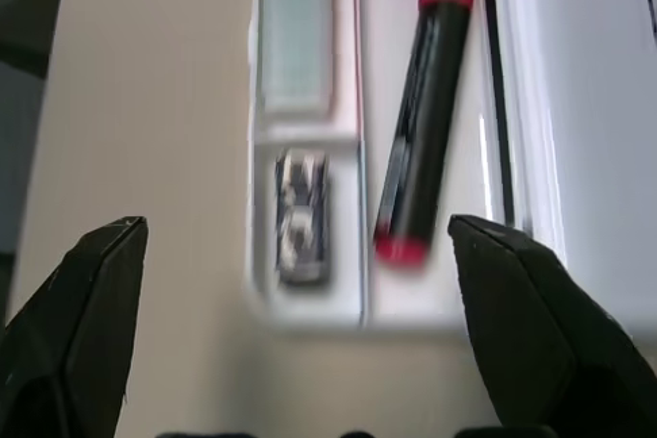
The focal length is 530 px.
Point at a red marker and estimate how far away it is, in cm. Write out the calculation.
Location: (417, 164)
Edges: (403, 92), (453, 102)
Size in pixels = sqrt((453 - 403)^2 + (102 - 92)^2) = 51 px
Real size: about 1.7 cm
Distance = focal length * real size / size in pixels = 530 * 1.7 / 51 = 17.7 cm
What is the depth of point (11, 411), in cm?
7.1
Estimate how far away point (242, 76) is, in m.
0.20
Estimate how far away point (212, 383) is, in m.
0.17
